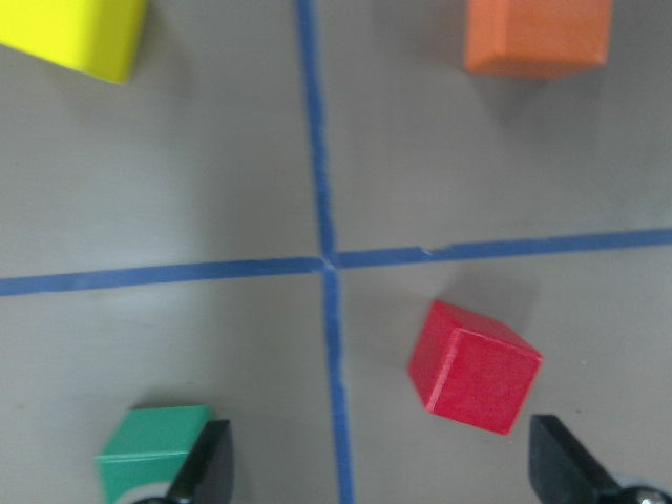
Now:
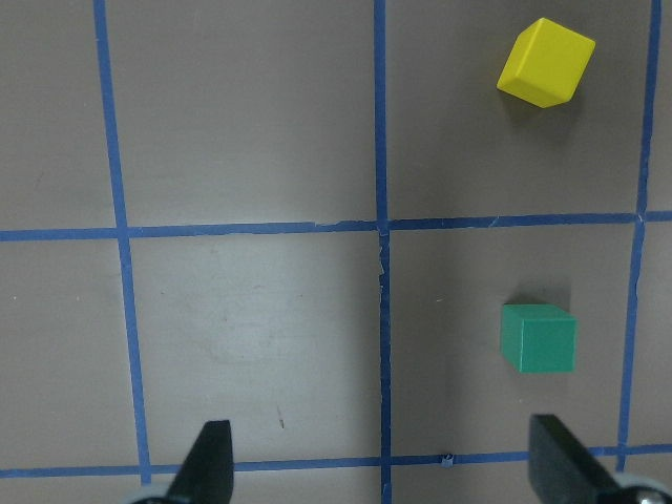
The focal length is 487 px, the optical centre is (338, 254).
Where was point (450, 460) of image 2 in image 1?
out of view
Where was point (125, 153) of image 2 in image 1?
out of view
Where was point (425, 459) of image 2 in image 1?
out of view
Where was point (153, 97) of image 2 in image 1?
out of view
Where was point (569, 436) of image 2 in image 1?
on the gripper
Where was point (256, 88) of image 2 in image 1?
out of view
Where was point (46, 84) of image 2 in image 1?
out of view
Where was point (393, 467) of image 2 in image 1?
out of view
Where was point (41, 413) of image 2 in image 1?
out of view
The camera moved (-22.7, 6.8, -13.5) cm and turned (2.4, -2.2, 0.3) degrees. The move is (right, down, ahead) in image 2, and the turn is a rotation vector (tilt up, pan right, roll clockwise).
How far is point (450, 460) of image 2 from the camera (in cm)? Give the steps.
Match in image 1: out of view, so can't triangulate
Depth ≈ 49.4 cm
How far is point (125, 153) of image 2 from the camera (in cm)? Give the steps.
Match in image 1: out of view, so can't triangulate
Depth ≈ 43.9 cm
